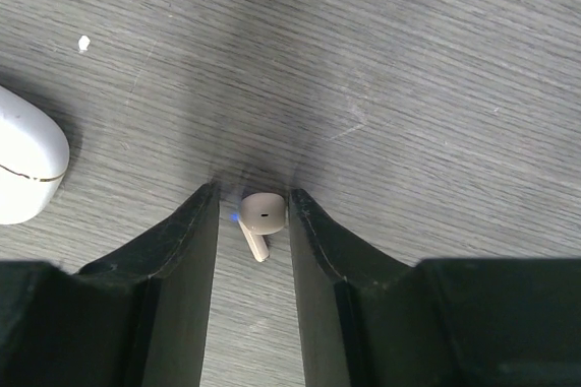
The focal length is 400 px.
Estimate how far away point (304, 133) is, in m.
0.141
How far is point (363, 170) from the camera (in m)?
0.146
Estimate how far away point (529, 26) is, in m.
0.124
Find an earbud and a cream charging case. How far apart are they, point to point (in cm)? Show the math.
Earbud: at (263, 212), depth ≈ 14.9 cm
Cream charging case: at (0, 153), depth ≈ 12.2 cm
Offset across the image ≈ 8.5 cm
Depth offset = 14.9 − 12.2 = 2.7 cm
Distance = √(offset across the image² + depth offset²) = √(8.5² + 2.7²) = 8.9 cm
